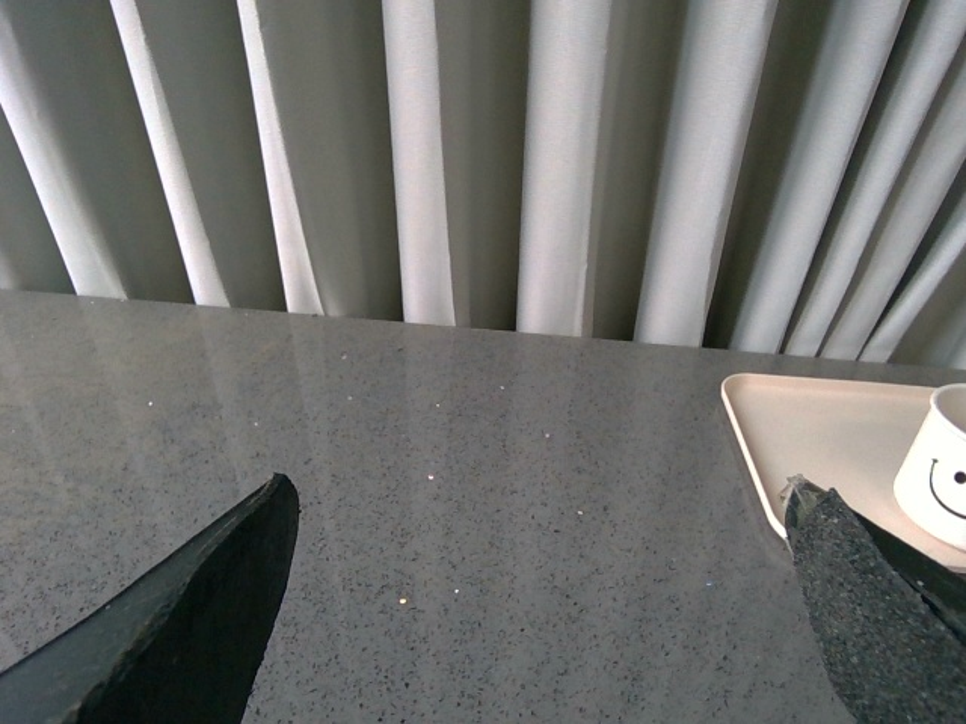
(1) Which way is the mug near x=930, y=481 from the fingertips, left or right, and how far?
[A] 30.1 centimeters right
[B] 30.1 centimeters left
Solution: [A] 30.1 centimeters right
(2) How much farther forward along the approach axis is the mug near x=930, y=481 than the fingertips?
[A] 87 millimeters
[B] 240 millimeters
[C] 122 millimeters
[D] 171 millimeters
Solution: [B] 240 millimeters
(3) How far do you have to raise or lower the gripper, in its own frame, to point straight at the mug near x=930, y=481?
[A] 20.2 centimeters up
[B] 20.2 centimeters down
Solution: [B] 20.2 centimeters down
